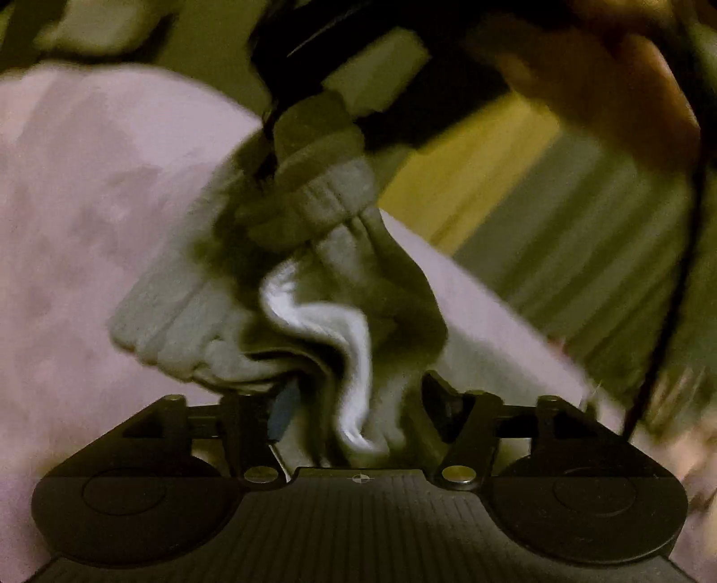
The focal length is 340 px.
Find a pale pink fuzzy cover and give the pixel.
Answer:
[90,202]

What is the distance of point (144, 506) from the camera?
4.5cm

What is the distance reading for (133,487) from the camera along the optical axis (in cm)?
4.9

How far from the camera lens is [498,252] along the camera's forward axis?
1097 millimetres

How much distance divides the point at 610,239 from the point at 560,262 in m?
0.240

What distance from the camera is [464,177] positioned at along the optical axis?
3.164ft

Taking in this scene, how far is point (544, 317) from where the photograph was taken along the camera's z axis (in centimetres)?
124.4

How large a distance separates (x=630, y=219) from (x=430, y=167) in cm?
81.4

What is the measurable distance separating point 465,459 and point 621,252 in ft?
4.609

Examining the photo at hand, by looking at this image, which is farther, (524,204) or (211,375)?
(524,204)

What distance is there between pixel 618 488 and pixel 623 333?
168.0cm

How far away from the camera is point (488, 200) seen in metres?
0.997

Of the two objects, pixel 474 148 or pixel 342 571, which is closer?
pixel 342 571

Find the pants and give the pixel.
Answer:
(314, 287)

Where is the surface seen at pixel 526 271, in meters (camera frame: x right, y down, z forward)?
(0.619, -0.116, 1.131)

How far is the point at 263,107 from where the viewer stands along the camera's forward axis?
96.3cm

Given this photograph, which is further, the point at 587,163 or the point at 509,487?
the point at 587,163

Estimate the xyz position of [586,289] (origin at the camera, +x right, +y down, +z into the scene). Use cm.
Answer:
(92.8, -5.1, 114.0)

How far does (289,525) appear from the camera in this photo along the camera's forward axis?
0.049 m
